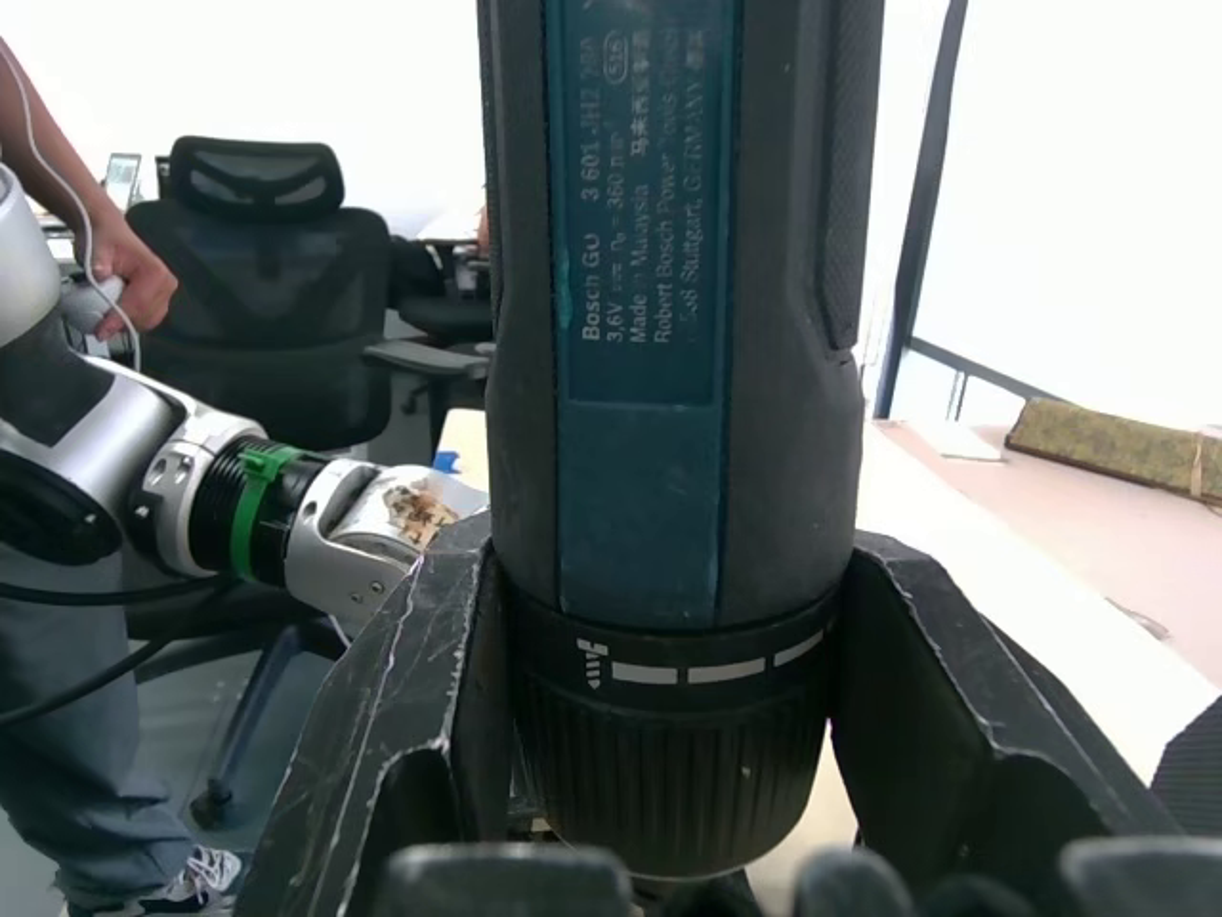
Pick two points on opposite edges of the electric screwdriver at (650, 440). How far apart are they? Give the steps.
Actual span ≈ 3.5 cm
Edge pixels: (489, 440), (860, 440)
Apparent span = 860 − 489 = 371 px
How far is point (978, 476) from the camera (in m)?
0.613
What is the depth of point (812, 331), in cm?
6.5
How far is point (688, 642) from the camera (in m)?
0.071
